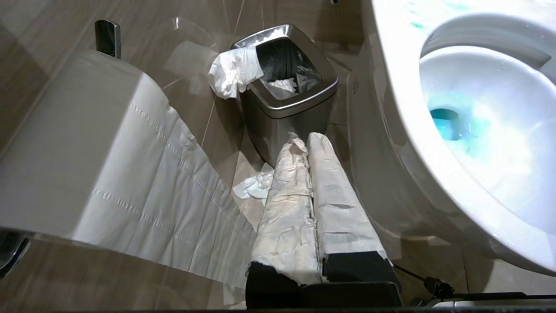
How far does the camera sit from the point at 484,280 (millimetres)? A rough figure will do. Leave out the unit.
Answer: 679
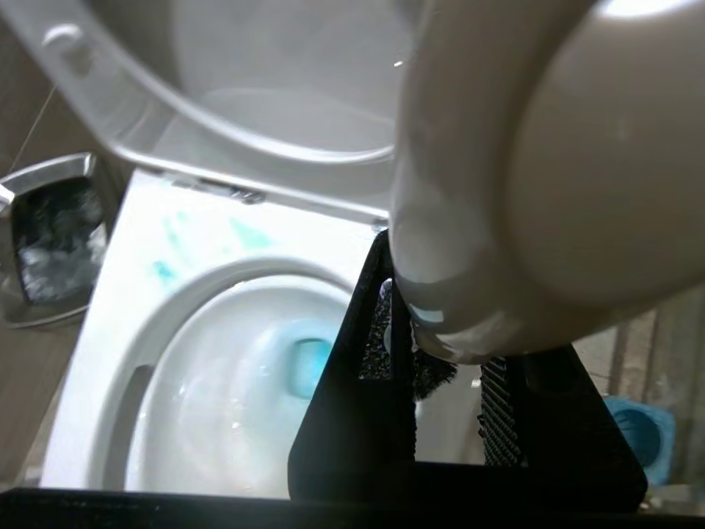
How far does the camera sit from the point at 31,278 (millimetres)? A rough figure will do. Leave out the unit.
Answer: 707
